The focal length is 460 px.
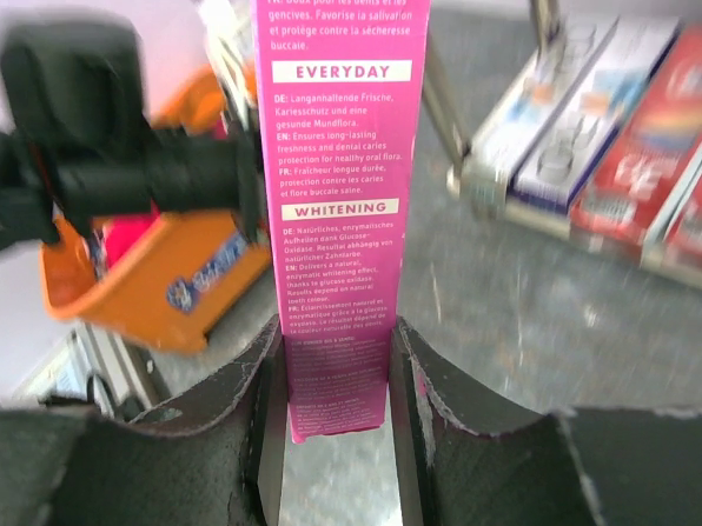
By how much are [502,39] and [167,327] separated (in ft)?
1.897

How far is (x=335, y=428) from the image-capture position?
5.76 inches

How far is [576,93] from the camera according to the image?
1.301 ft

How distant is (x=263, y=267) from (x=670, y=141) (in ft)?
1.439

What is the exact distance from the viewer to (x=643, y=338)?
1.240 ft

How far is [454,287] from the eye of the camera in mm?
479

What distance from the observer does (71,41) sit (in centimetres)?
22.7

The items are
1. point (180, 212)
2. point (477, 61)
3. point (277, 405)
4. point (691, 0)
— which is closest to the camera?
point (277, 405)

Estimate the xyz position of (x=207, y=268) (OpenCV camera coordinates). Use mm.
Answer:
(-166, 7, 531)

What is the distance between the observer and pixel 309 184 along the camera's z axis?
0.096m

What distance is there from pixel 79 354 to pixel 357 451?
1.690 feet

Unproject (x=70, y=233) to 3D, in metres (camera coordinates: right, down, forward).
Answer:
(-0.416, -0.044, 0.673)

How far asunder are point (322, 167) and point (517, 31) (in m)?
0.647

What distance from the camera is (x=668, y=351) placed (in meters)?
0.366

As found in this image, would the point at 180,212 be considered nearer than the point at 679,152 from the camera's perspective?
Yes

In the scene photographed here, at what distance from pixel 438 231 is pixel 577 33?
0.231 metres

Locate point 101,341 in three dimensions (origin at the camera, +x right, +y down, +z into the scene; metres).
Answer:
(-0.388, 0.123, 0.708)

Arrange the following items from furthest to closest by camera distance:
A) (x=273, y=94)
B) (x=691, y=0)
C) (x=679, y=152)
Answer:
(x=691, y=0), (x=679, y=152), (x=273, y=94)

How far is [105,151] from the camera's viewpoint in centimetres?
27.2

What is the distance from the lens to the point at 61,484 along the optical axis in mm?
33

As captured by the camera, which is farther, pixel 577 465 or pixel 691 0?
pixel 691 0

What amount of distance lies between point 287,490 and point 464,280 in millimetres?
275

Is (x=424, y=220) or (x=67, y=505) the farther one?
(x=424, y=220)
